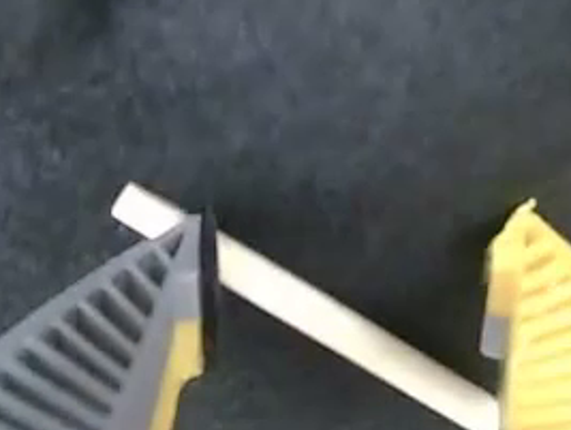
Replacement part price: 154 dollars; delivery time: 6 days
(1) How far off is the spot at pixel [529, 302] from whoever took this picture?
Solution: 11.0 centimetres.
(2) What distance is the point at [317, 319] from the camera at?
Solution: 13.3 centimetres.
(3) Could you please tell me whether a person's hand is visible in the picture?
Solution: No, there isn't one.
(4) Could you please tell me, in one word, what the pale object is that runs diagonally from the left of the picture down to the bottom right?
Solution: Stick
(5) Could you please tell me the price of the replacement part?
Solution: 154 dollars
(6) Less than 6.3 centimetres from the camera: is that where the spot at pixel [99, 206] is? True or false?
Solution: False.
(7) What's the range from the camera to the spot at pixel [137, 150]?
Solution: 11.7 centimetres.
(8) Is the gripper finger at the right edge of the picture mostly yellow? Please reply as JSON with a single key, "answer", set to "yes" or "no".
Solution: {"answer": "yes"}
